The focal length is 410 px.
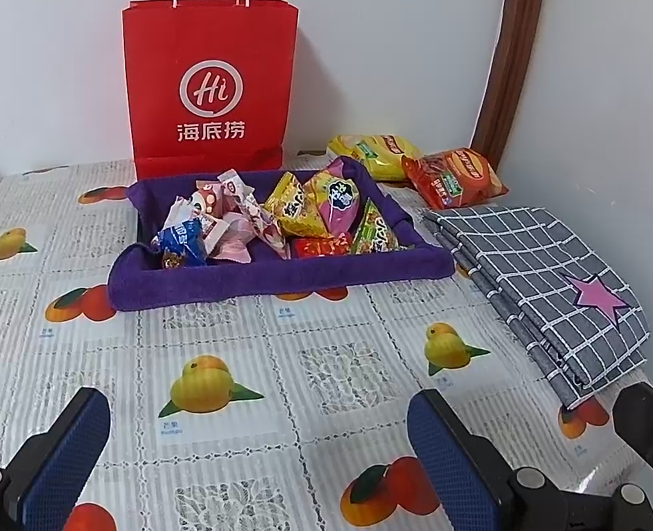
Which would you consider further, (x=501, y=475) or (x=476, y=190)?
(x=476, y=190)

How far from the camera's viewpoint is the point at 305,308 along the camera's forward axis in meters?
0.42

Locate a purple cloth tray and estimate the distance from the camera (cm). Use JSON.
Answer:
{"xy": [265, 279], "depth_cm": 41.4}

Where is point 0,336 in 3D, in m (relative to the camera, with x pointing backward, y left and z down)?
(-0.309, 0.322, 0.070)

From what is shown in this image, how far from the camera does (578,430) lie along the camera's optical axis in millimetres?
345

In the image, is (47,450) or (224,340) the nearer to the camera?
(47,450)

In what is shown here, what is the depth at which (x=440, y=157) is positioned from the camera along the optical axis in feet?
2.14

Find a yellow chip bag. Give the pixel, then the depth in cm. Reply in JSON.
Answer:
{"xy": [372, 148], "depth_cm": 66.3}

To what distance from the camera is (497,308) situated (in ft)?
1.52

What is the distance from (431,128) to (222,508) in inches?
30.66

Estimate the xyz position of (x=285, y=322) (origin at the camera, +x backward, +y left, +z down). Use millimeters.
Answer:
(-401, 40, 57)

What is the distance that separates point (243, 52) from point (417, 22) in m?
0.36

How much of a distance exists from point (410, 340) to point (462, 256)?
17.0 cm

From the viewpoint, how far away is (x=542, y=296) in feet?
1.50

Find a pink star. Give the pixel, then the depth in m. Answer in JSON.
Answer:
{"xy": [600, 298], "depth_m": 0.479}

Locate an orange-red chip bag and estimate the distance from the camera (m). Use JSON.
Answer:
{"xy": [454, 174], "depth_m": 0.644}

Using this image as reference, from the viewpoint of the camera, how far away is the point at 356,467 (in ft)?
0.96

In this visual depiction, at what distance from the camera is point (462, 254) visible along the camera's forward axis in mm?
523

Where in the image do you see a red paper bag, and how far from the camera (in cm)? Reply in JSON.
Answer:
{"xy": [209, 85], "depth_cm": 49.0}

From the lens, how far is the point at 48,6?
41.3cm

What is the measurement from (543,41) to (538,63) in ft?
0.16

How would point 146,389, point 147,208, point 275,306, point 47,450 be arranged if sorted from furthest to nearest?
point 147,208 > point 275,306 > point 146,389 > point 47,450
